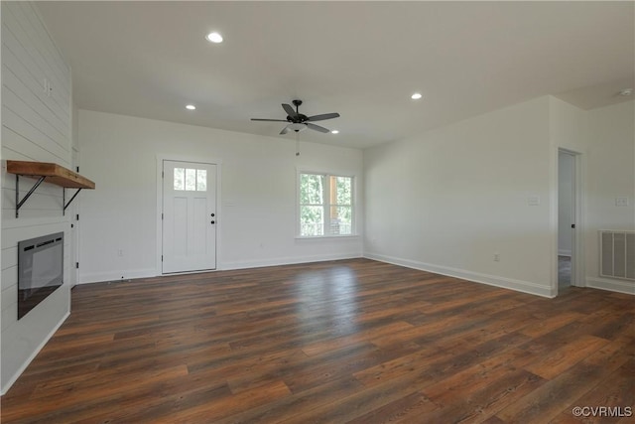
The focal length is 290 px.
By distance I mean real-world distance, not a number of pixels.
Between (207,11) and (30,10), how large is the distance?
1.33 metres

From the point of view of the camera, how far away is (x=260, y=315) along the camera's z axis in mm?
3160

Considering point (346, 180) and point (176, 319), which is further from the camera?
point (346, 180)

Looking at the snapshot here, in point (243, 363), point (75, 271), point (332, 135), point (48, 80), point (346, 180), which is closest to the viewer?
point (243, 363)

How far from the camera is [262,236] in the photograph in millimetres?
6016

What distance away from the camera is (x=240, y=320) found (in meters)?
3.02

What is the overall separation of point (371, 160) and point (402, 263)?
2551mm

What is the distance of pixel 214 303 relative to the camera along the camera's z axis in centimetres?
358

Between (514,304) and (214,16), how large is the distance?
14.5 ft

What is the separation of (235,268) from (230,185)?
5.39 ft

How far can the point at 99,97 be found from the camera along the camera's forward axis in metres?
4.05

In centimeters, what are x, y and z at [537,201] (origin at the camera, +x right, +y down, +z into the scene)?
(305, -15, 401)

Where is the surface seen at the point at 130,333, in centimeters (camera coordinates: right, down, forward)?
(-175, 113, 270)

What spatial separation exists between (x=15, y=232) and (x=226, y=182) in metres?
3.71

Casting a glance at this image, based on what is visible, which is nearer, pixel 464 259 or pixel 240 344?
pixel 240 344

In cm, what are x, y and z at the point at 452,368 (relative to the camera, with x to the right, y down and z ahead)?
(98, 113, 208)

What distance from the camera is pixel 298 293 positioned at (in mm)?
4004

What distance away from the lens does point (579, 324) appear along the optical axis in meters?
2.91

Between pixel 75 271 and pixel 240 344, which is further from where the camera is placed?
pixel 75 271

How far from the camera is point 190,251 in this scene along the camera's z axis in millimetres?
5324

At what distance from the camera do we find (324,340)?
8.35 ft

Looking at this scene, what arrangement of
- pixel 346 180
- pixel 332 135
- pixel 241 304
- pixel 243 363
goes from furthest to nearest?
1. pixel 346 180
2. pixel 332 135
3. pixel 241 304
4. pixel 243 363

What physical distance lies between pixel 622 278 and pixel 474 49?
12.9 feet
